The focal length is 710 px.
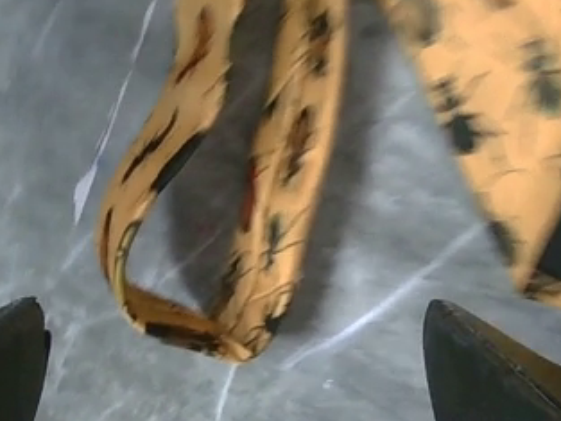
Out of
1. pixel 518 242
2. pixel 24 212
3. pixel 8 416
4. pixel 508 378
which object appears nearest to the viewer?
pixel 508 378

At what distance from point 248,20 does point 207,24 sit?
0.66 inches

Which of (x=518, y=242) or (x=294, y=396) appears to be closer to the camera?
(x=518, y=242)

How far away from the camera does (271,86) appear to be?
0.22 m

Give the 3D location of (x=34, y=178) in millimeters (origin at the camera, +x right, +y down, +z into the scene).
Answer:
(-95, -12, 270)

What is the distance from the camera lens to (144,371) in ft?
0.85

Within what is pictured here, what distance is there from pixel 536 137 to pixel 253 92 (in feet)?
0.28

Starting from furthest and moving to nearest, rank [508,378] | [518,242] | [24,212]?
[24,212], [518,242], [508,378]

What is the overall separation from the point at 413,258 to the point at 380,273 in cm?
1.1

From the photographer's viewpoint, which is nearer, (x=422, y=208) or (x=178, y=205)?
(x=422, y=208)

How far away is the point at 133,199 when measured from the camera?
0.20 m

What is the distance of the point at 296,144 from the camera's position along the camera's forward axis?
0.20m

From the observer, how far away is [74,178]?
0.26 meters

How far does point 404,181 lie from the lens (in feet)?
0.68

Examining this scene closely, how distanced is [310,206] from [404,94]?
4.2cm

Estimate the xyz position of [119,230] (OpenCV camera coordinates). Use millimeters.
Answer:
(-47, 6, 202)

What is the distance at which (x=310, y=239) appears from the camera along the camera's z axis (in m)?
0.22

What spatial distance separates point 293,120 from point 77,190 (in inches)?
3.89

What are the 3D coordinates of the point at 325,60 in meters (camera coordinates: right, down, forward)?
(0.012, -0.041, 0.194)

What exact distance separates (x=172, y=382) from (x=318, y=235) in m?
0.08

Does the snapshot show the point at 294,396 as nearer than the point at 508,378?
No

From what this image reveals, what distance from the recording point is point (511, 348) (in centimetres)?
11.4

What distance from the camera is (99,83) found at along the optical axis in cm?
25.1
